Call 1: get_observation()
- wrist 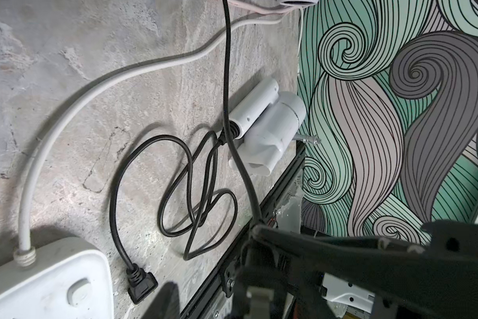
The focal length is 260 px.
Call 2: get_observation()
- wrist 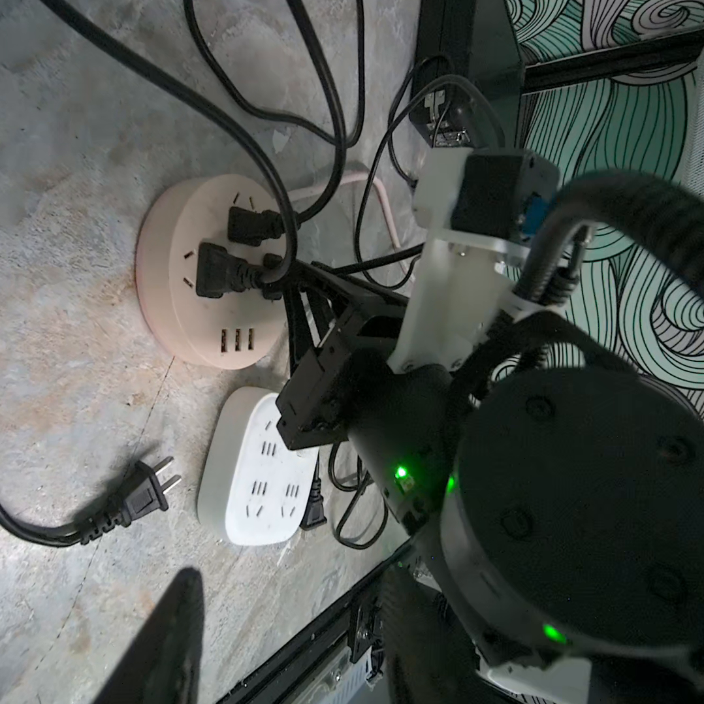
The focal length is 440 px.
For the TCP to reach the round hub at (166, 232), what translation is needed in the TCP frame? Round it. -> Left 7 centimetres; up 3 centimetres; forward 17 centimetres.
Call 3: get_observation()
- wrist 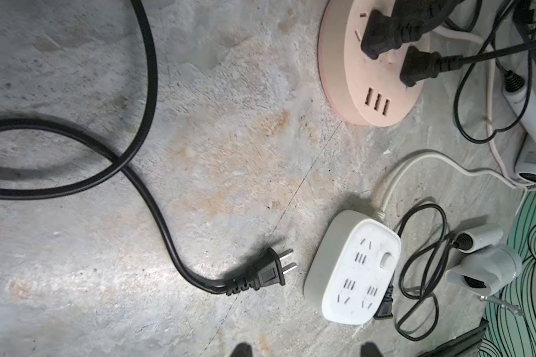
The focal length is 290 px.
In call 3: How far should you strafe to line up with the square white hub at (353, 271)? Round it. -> Right 5 centimetres.
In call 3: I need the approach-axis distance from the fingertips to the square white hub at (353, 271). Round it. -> About 14 centimetres.
